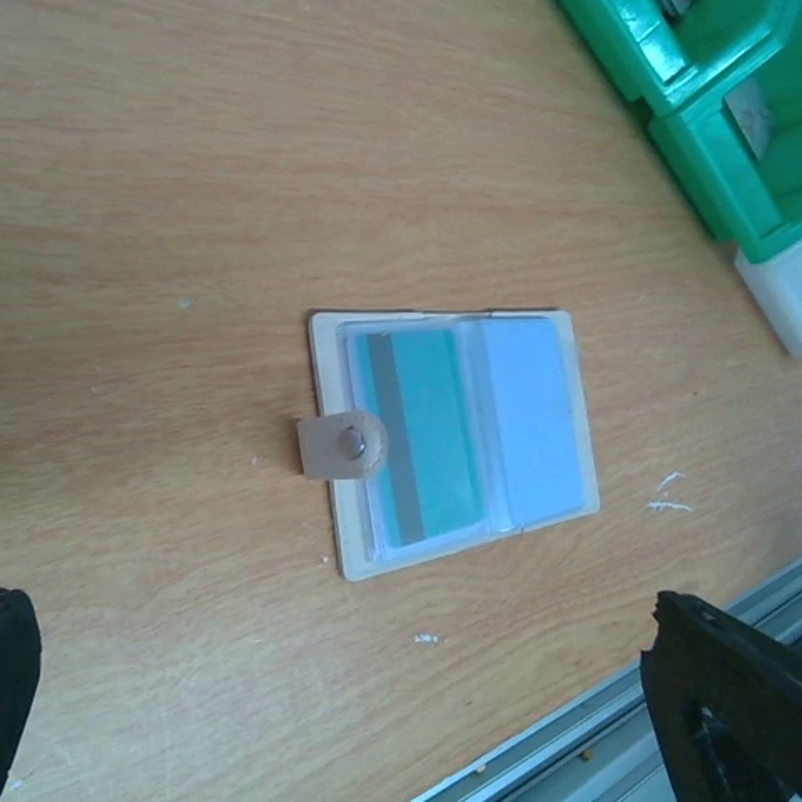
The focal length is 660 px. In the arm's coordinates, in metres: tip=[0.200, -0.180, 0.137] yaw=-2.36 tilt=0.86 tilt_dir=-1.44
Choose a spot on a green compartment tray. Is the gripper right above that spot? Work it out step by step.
Green compartment tray: pixel (677, 67)
Where the gripper would land: (96, 570)
Gap right in the image: about 0.282 m
Gap up in the image: about 0.271 m
Image right, in the arm's axes = (cos(yaw), sin(yaw)) = (cos(-2.36), sin(-2.36)) = (-0.710, -0.704)
Image up, in the arm's axes = (-sin(yaw), cos(yaw)) = (0.704, -0.710)
Move = gap right * image right + gap up * image up = 0.282 * (-0.710, -0.704) + 0.271 * (0.704, -0.710) = (-0.009, -0.391) m
Goal = tip + move = (0.200, -0.180) + (-0.009, -0.391) = (0.191, -0.571) m
Length of the move = sqrt((-0.009)^2 + (-0.391)^2) = 0.391 m
Lined up (within 0.02 m)? 0.391 >= 0.02, so no
